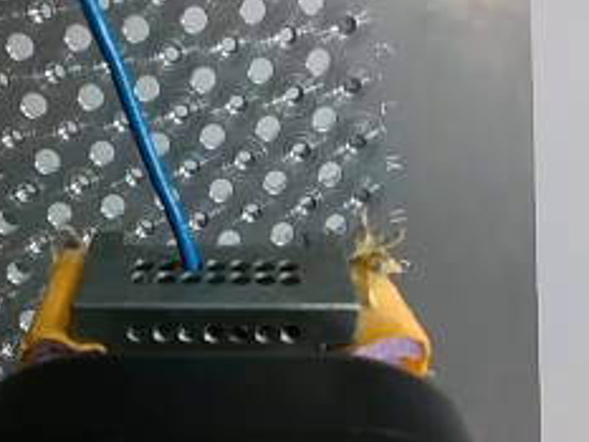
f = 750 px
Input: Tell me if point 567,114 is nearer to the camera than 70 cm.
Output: yes
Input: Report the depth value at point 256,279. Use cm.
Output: 11.8 cm, roughly.
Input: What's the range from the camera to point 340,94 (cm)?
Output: It's about 26.9 cm away.
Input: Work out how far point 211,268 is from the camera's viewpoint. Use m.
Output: Around 0.121 m.
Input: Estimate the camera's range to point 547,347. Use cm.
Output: It's about 31.9 cm away.
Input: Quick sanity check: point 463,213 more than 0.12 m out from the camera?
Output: yes
